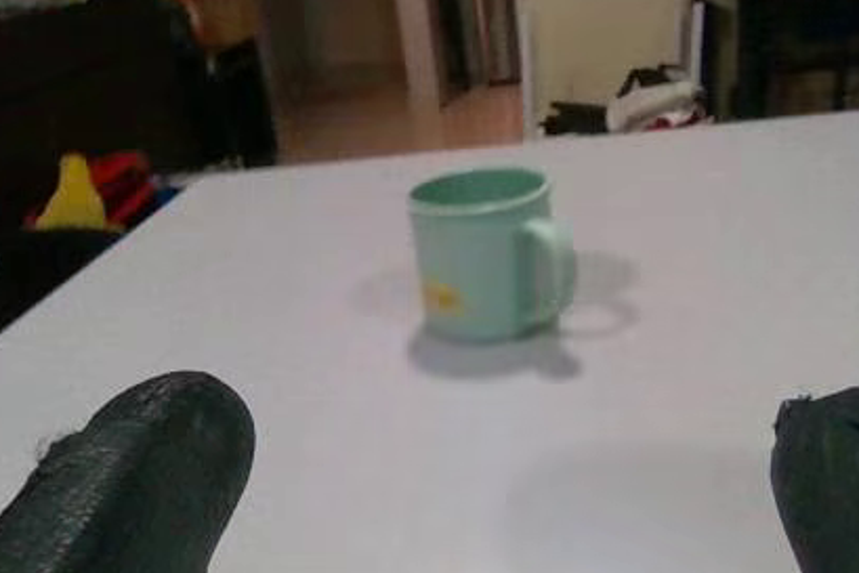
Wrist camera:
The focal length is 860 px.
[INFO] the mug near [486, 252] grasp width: 0.08 meters
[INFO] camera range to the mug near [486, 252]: 0.42 meters
